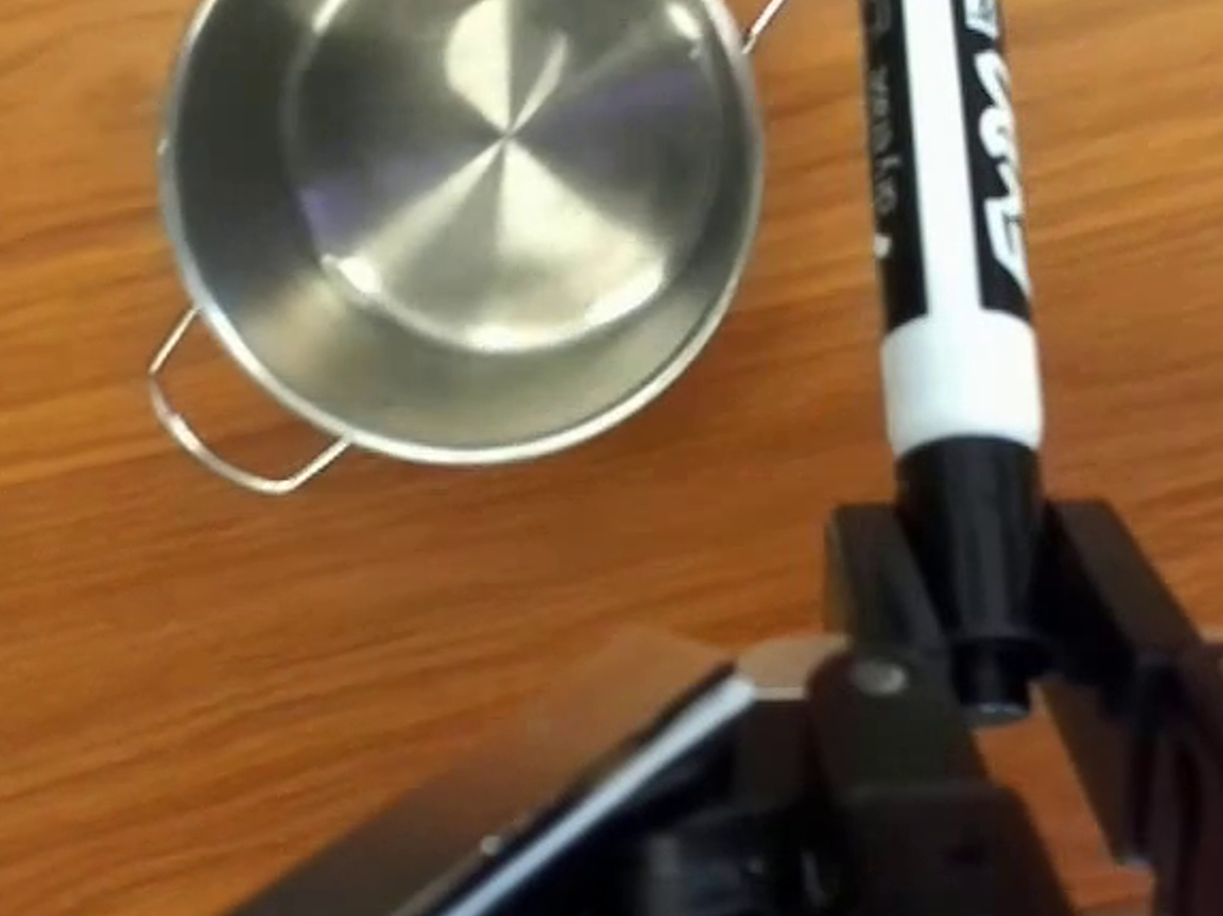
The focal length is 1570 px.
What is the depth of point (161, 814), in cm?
36.2
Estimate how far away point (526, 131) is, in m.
0.316
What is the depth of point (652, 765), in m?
0.113
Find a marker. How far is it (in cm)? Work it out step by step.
Pixel: (963, 383)
Edge pixels: (876, 253), (1022, 243)
Span in pixels = sqrt((1022 - 876)**2 + (253 - 243)**2) = 146 px
Physical span ~ 1.7 cm
Depth = focal length * physical span / span in pixels = 1570 * 1.7 / 146 = 18.3 cm
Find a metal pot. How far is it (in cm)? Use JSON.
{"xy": [459, 116], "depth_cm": 31.5}
